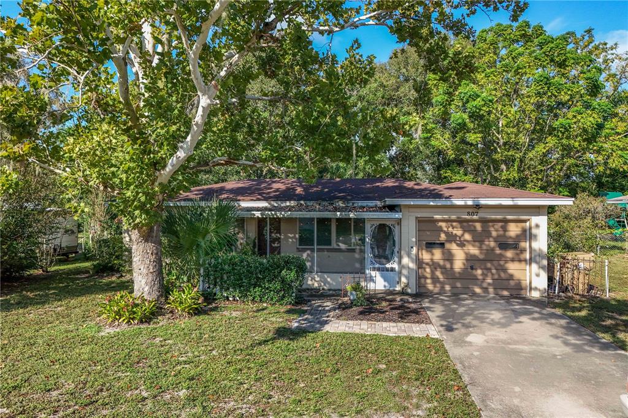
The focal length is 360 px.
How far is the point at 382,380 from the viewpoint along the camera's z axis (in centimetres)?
516

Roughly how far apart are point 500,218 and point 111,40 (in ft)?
34.7

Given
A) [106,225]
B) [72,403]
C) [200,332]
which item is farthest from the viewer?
[106,225]

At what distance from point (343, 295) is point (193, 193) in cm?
716

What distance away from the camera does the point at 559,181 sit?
19.5m

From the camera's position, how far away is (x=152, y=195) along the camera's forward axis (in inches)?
289

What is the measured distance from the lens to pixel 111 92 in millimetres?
8875

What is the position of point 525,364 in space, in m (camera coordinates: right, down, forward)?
(3.36, 2.48, 5.75)

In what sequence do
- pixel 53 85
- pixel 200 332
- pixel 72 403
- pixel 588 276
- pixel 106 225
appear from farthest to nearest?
pixel 106 225 → pixel 588 276 → pixel 53 85 → pixel 200 332 → pixel 72 403

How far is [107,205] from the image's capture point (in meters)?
13.7

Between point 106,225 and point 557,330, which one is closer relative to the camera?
point 557,330

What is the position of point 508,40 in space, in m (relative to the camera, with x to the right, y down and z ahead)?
(10.84, -9.43, 20.22)

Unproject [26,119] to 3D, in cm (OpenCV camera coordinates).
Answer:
(-582, -181, 734)

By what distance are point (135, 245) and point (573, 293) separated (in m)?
12.0

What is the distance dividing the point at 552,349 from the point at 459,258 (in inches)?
180

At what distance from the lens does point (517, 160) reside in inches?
732

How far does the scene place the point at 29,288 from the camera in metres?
11.4

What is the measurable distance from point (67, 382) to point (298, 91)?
25.4 ft

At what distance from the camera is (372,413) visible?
4332 mm

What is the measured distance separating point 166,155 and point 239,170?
18.6 m

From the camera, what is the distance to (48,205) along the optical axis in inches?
467

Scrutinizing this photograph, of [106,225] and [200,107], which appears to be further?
[106,225]

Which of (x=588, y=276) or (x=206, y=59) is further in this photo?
(x=588, y=276)
